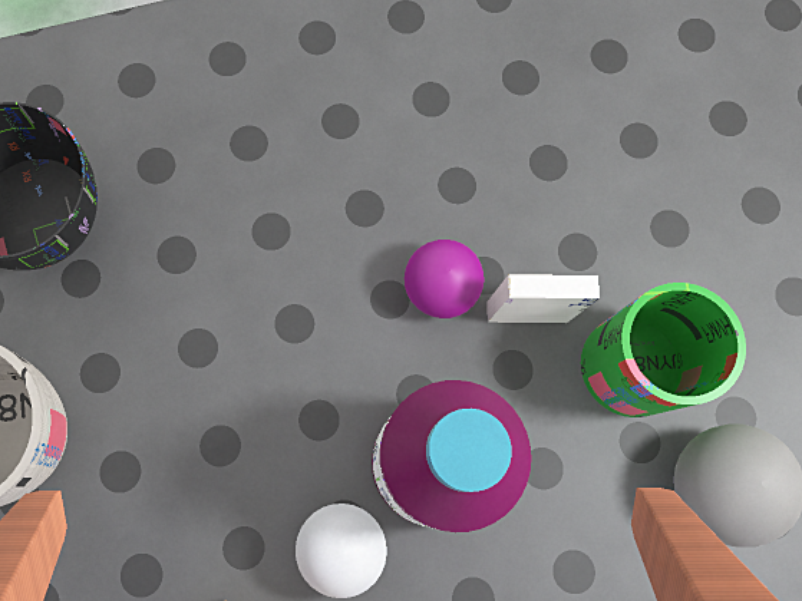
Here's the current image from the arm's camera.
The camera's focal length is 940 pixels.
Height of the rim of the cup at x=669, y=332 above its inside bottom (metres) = 0.071
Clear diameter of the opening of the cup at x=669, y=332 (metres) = 0.047
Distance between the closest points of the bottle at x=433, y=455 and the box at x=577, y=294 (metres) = 0.047
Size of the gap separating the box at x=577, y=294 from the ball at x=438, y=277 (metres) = 0.006
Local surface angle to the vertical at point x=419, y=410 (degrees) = 34
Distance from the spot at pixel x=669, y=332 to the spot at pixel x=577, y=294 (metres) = 0.079
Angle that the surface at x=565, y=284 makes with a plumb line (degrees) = 89
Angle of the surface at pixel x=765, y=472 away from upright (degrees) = 80
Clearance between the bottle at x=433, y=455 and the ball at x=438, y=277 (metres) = 0.040
